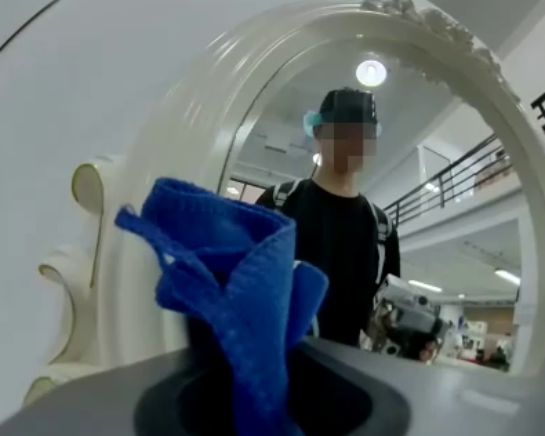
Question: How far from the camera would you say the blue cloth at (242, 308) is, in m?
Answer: 0.069 m

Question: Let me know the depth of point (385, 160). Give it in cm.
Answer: 498.2 cm

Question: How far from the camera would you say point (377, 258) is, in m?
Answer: 0.560 m

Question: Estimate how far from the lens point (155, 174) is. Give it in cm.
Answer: 11.6 cm

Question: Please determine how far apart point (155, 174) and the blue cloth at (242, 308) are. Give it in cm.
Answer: 9.7 cm

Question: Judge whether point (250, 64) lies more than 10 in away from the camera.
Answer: no

